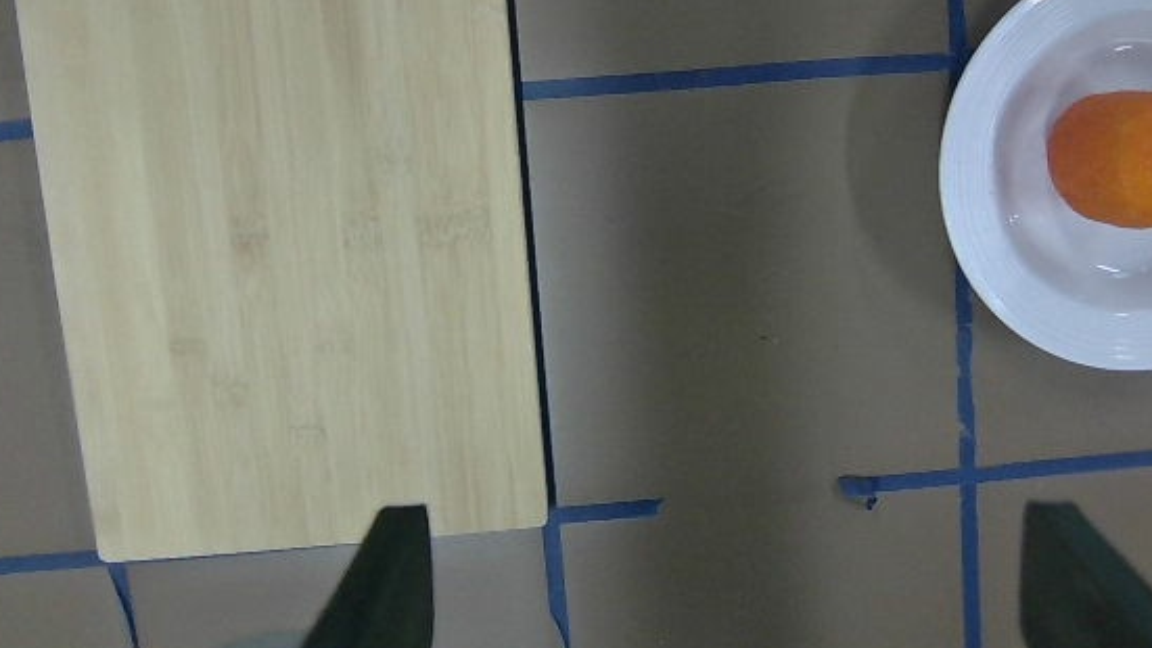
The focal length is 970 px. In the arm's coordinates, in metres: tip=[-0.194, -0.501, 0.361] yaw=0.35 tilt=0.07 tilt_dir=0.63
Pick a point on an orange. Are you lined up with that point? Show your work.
Orange: pixel (1127, 151)
Spot straight below the gripper: (625, 224)
Offset right in the picture ~ 0.241 m
Offset up in the picture ~ 0.039 m
Picture right, in the arm's axes = (cos(yaw), sin(yaw)) = (cos(0.35), sin(0.35)) = (0.939, 0.343)
Picture up, in the arm's axes = (-sin(yaw), cos(yaw)) = (-0.343, 0.939)
Move = offset right * picture right + offset up * picture up = 0.241 * (0.939, 0.343) + 0.039 * (-0.343, 0.939) = (0.213, 0.119) m
Goal = tip + move = (-0.194, -0.501) + (0.213, 0.119) = (0.019, -0.382) m
Length of the move = sqrt(0.213**2 + 0.119**2) = 0.244 m
Lined up (within 0.02 m)? 0.244 >= 0.02, so no
